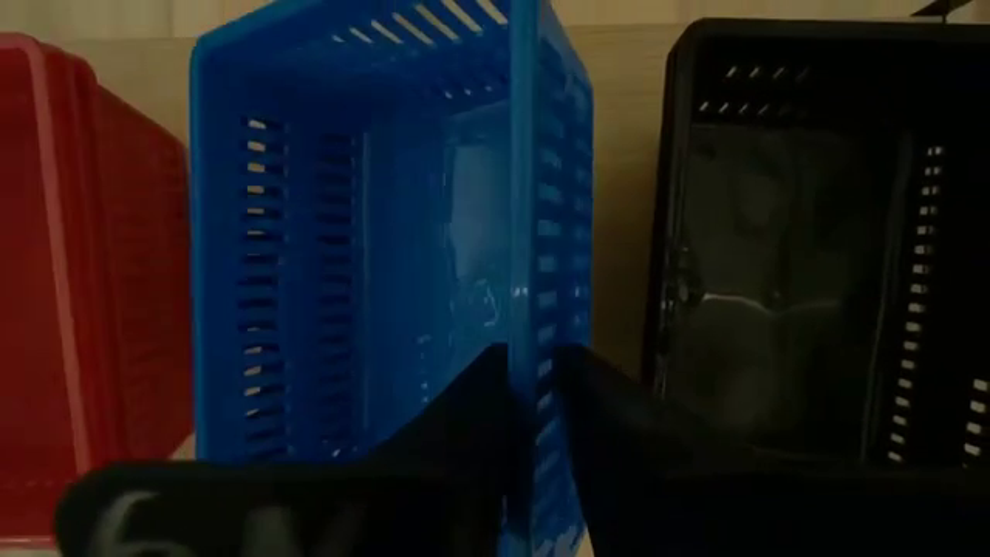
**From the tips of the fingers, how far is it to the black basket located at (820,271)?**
I estimate 14.1 cm.

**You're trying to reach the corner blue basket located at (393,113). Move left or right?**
That's left.

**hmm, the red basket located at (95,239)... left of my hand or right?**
The answer is left.

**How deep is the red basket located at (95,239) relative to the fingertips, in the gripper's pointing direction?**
That'd be 5.3 cm.

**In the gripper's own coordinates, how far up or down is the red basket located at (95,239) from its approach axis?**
Looks like 1.6 cm up.

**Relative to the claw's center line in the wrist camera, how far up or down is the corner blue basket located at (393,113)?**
Roughly 5.1 cm up.

